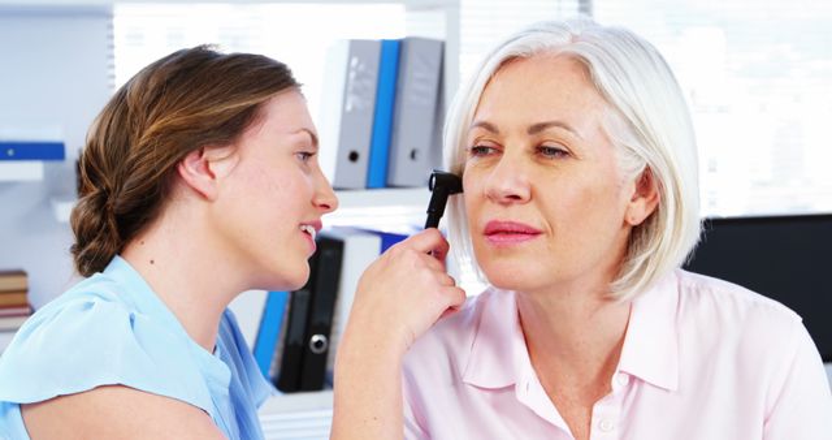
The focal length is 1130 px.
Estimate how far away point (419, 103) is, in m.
2.361
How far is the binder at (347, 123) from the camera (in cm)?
233.6
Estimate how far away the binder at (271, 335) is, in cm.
237.1
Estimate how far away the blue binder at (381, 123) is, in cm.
236.5
